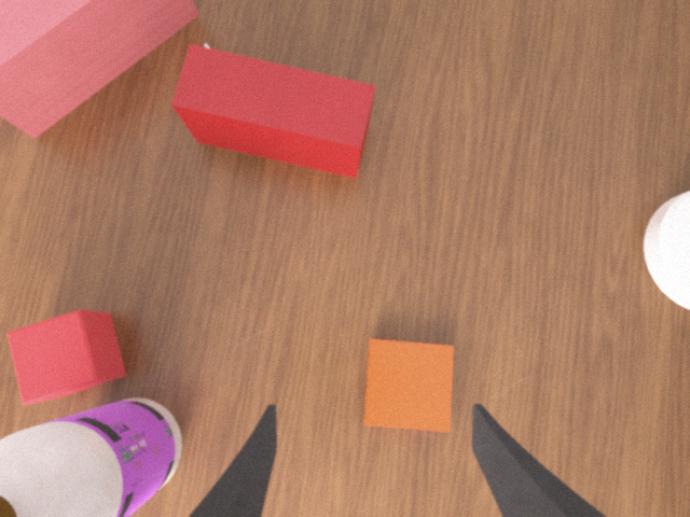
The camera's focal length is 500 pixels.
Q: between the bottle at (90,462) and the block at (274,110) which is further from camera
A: The block
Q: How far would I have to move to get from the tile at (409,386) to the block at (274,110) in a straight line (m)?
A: 0.200 m
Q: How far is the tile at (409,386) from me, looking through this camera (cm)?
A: 33.8 cm
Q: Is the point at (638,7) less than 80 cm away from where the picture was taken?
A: Yes
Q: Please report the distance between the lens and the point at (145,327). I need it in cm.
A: 34.9 cm
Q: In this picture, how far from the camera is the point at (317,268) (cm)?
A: 35.9 cm
